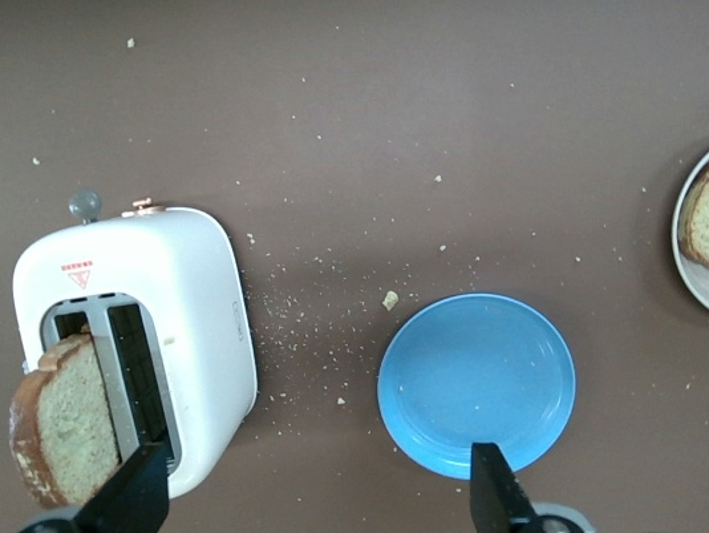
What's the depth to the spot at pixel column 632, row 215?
It's roughly 51.1 cm from the lens.
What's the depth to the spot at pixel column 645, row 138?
It's roughly 49.8 cm from the lens.
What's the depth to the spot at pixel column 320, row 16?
It's roughly 49.0 cm from the lens.
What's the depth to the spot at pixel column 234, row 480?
It's roughly 57.4 cm from the lens.
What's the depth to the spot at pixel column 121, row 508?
It's roughly 12.1 cm from the lens.
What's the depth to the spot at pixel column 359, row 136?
It's roughly 50.7 cm from the lens.
